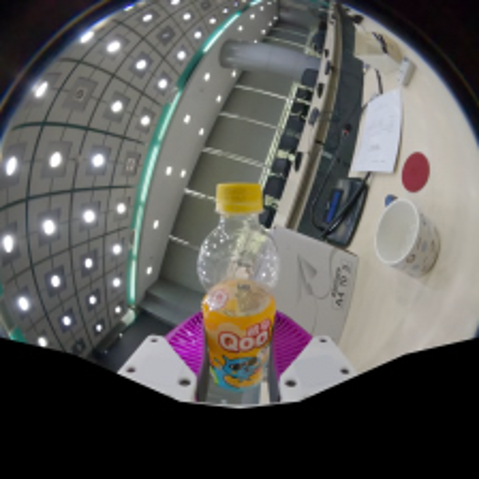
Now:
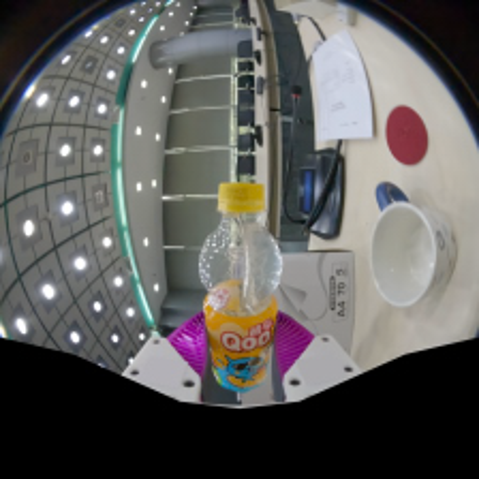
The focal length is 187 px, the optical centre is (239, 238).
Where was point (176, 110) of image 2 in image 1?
[226, 113]
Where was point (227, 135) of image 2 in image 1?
[265, 154]
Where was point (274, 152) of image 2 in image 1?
[306, 180]
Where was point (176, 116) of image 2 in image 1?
[224, 119]
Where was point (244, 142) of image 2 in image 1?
[279, 165]
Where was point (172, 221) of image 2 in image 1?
[186, 215]
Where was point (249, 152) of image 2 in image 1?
[280, 176]
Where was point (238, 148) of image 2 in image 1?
[271, 169]
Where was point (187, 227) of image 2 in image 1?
[198, 226]
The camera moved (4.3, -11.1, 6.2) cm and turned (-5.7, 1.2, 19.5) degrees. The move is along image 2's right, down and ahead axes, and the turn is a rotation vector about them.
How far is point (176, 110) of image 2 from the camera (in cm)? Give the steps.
In image 1: (226, 113)
Lens distortion: too large to triangulate
Depth by eye: about 433.3 cm
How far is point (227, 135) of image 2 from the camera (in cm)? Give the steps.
In image 1: (265, 154)
Lens distortion: too large to triangulate
Depth by eye: about 456.5 cm
